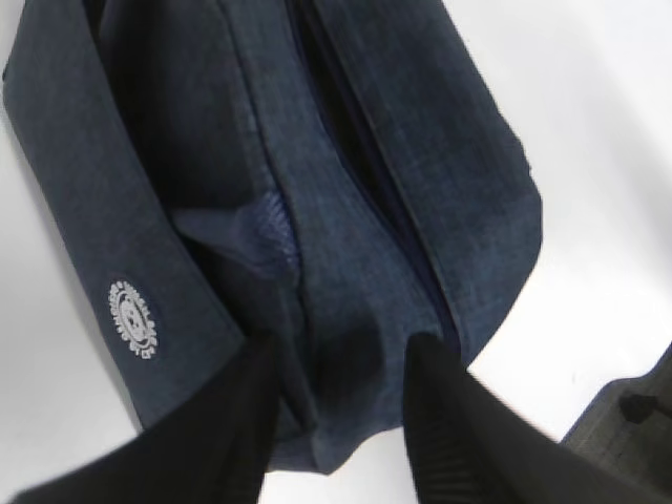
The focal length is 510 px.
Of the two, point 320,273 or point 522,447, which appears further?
point 320,273

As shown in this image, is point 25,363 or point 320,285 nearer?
point 320,285

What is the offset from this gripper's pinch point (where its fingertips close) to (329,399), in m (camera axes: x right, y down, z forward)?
(-0.004, 0.013, 0.019)

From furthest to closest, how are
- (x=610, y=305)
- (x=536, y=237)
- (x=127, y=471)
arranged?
(x=610, y=305), (x=536, y=237), (x=127, y=471)

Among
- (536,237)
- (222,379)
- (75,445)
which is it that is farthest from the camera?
(75,445)

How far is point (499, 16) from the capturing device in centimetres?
45.1

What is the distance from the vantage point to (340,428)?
14.3 centimetres

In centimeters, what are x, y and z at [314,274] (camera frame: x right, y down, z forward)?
(-0.5, 1.0, 12.7)

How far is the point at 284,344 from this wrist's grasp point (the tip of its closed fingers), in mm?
22

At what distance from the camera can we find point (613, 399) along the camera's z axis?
1359 millimetres

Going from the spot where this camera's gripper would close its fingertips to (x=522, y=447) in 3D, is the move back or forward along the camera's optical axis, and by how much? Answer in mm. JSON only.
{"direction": "back", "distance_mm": 48}

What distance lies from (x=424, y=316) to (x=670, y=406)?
5.142ft

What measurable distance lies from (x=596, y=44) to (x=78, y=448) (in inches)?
20.68

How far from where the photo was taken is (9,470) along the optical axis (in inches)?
9.43

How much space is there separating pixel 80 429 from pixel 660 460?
1558mm

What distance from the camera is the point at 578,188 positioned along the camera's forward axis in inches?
17.25

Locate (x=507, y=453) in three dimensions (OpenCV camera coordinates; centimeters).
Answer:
(2.3, 3.0, 7.1)

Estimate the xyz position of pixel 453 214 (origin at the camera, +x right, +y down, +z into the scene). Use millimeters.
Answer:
(37, -6, 166)

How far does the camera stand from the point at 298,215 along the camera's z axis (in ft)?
0.408

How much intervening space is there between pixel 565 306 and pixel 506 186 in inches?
10.50

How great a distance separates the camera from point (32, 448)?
0.246 meters

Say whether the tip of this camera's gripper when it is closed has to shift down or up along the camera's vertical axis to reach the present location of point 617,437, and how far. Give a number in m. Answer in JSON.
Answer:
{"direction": "down", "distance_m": 0.485}

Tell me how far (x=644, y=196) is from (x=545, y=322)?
0.174m

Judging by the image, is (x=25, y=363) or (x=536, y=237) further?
(x=25, y=363)

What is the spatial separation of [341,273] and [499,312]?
70 mm

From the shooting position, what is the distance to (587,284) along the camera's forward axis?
1.352 feet

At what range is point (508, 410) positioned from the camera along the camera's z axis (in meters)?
0.086
